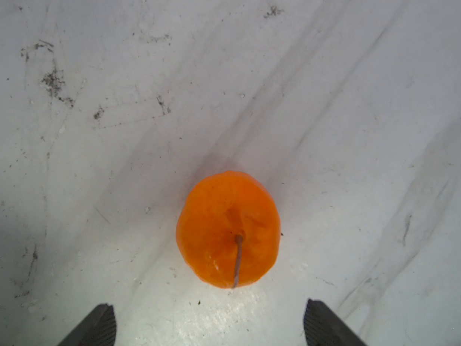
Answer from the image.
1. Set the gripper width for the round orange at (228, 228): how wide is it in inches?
About 2.2 inches.
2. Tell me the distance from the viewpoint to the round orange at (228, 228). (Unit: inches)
About 5.1 inches.
